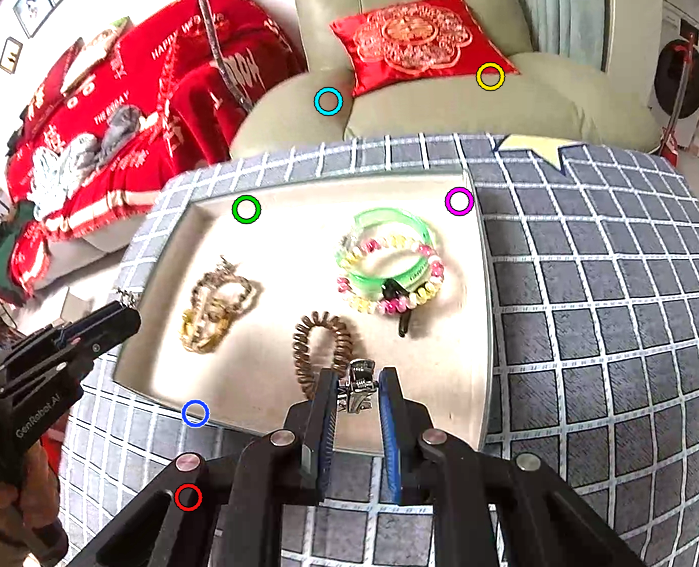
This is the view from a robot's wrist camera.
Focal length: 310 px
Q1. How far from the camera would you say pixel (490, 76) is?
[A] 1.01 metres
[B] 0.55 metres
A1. B

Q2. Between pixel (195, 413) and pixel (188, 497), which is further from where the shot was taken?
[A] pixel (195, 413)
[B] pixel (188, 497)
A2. A

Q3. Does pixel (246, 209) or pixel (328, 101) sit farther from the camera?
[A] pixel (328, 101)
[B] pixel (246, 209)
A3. A

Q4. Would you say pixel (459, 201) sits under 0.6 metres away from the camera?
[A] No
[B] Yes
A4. B

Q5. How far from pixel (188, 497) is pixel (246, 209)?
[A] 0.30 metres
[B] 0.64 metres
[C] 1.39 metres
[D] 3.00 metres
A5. A

